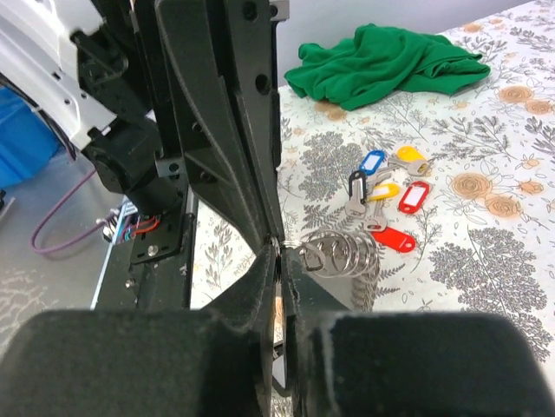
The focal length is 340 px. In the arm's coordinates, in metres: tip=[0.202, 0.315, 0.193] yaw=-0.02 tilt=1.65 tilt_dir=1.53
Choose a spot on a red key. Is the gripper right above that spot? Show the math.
Red key: at (392, 238)
Spot straight below the gripper: (346, 388)
Gap right in the image ≈ 0.067 m
Gap up in the image ≈ 0.139 m
Image right, in the arm's axes = (cos(yaw), sin(yaw)) = (cos(-0.02), sin(-0.02)) = (1.000, -0.020)
Image up, in the arm's axes = (-sin(yaw), cos(yaw)) = (0.020, 1.000)
Move = gap right × image right + gap up × image up = 0.067 × (1.000, -0.020) + 0.139 × (0.020, 1.000) = (0.070, 0.138) m
Goal = tip + move = (0.202, 0.315) + (0.070, 0.138) = (0.272, 0.453) m
Distance to move = √(0.070² + 0.138²) = 0.155 m
Lined up (within 0.02 m)? 0.155 ≥ 0.02, so no
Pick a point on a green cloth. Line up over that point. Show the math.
Green cloth: at (353, 74)
Spot straight below the gripper: (346, 388)
Gap right in the image ≈ 0.076 m
Gap up in the image ≈ 0.425 m
Image right, in the arm's axes = (cos(yaw), sin(yaw)) = (cos(-0.02), sin(-0.02)) = (1.000, -0.020)
Image up, in the arm's axes = (-sin(yaw), cos(yaw)) = (0.020, 1.000)
Move = gap right × image right + gap up × image up = 0.076 × (1.000, -0.020) + 0.425 × (0.020, 1.000) = (0.084, 0.423) m
Goal = tip + move = (0.202, 0.315) + (0.084, 0.423) = (0.286, 0.738) m
Distance to move = √(0.084² + 0.423²) = 0.431 m
Lined up already (within 0.02 m)? 0.431 ≥ 0.02, so no
